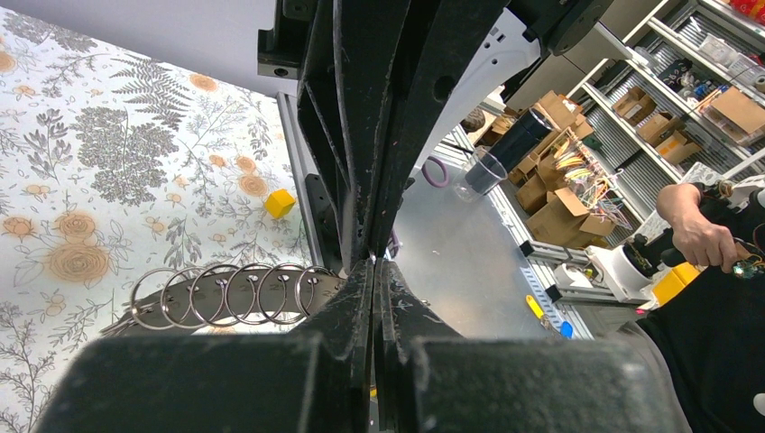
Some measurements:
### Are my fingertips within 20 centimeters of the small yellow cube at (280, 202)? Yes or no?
No

